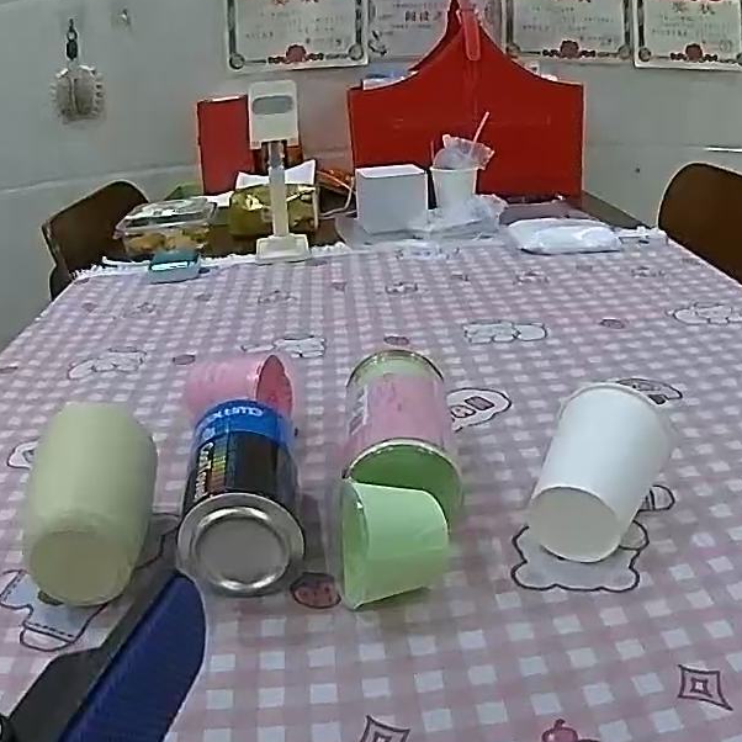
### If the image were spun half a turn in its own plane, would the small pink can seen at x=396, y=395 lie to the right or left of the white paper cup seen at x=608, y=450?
right

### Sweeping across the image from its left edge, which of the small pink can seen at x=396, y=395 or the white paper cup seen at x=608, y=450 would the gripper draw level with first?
the small pink can

